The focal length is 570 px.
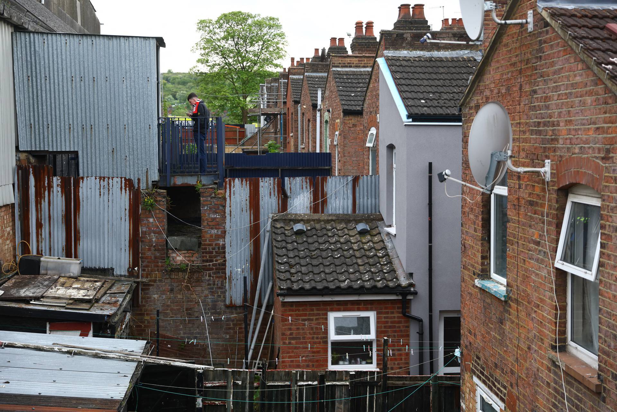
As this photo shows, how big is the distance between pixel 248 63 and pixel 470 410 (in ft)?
162

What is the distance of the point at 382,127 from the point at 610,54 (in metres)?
7.45

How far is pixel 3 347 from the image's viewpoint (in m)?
7.31

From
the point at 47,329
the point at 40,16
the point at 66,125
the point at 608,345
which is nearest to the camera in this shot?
the point at 608,345

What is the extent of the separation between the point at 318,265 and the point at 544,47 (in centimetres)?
582

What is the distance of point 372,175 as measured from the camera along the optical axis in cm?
1170

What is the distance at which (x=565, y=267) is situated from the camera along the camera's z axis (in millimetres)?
4754

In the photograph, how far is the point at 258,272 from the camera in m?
11.7

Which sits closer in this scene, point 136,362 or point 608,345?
point 608,345

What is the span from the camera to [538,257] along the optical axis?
204 inches

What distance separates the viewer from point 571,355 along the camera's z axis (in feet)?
15.8

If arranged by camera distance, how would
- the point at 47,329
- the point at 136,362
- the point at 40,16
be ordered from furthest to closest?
1. the point at 40,16
2. the point at 47,329
3. the point at 136,362

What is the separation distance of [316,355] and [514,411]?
452 centimetres

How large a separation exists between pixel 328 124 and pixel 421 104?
1050 cm

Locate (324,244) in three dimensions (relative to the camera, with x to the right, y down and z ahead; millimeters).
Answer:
(291, 710, 10555)

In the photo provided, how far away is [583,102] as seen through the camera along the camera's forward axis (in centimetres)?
448

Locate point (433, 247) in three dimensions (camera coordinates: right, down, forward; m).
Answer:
(2.19, 0.72, 9.90)

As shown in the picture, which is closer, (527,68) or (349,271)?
(527,68)

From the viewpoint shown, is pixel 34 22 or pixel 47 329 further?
pixel 34 22

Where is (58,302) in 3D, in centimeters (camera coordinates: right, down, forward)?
(-403, 155, 913)

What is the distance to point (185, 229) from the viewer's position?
13.4 meters

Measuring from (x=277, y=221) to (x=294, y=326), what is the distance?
2.25 m

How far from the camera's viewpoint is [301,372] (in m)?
8.73
